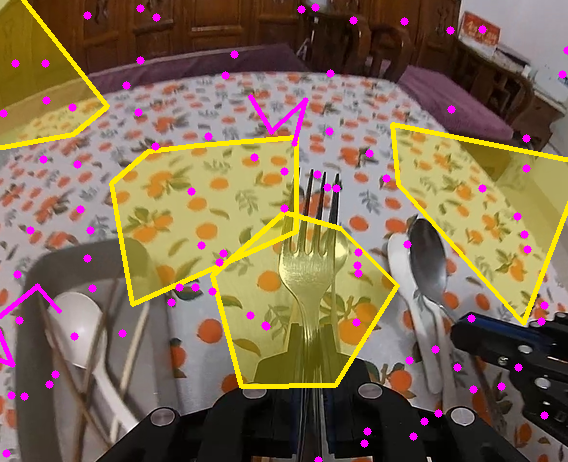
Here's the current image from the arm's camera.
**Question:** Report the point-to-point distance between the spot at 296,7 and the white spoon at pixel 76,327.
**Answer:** 1.267 m

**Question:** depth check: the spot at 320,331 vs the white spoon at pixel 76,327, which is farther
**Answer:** the white spoon at pixel 76,327

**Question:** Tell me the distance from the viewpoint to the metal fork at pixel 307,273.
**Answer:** 0.137 m

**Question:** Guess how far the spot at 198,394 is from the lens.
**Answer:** 0.190 m

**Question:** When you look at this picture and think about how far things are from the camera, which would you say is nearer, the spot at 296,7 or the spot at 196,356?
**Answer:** the spot at 196,356

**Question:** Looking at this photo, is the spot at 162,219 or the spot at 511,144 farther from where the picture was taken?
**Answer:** the spot at 511,144

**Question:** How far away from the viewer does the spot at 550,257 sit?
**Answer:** 1.010 m

